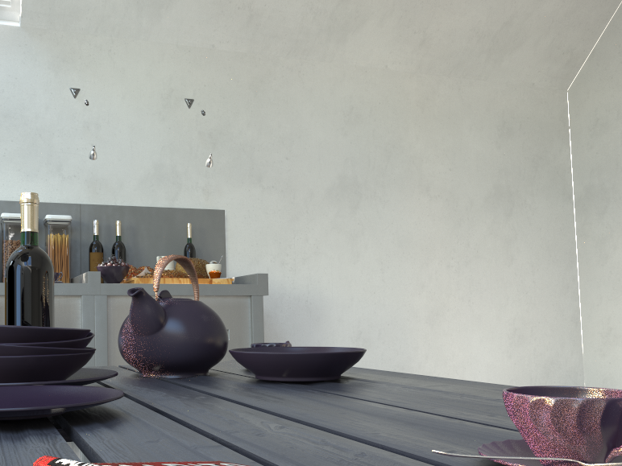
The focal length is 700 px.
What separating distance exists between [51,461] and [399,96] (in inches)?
164

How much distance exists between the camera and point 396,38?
422 cm

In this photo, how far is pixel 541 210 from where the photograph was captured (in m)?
4.73

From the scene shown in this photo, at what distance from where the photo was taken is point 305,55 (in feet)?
13.4

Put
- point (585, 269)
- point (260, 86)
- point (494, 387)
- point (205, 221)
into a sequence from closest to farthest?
point (494, 387) → point (205, 221) → point (260, 86) → point (585, 269)

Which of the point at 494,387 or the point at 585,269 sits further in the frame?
the point at 585,269

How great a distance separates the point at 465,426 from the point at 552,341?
4231mm

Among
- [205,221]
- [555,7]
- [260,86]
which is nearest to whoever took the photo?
[205,221]

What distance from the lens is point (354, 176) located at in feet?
13.6

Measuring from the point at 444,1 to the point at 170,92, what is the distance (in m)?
1.65

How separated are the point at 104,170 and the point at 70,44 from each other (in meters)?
0.66

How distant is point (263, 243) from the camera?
384 cm

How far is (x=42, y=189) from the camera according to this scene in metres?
3.34

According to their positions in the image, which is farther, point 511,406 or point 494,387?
point 494,387

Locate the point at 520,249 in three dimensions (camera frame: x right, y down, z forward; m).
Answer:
(1.29, 0.11, 4.62)

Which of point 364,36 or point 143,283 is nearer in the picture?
point 143,283

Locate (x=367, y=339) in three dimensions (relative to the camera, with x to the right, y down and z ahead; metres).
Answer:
(0.31, 0.60, 4.06)

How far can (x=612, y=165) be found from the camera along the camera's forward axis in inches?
182

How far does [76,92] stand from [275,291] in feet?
4.81

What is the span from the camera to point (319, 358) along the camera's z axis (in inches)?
42.6

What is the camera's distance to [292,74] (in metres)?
4.05

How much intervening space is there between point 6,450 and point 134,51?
3.37m

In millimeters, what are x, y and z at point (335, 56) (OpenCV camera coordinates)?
(140, -1008, 4154)
